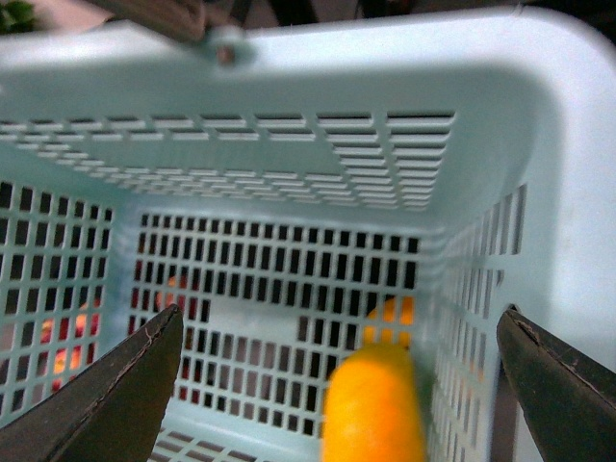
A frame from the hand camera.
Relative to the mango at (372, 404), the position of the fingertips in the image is higher.
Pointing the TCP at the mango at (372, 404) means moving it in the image down.
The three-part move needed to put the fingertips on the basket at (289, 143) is 1.8 cm left, 1.2 cm up and 11.8 cm forward.
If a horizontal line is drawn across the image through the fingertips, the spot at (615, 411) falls below it.
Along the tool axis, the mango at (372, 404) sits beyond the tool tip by 7.6 cm.
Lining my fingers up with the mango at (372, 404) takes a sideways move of 3.2 cm right.
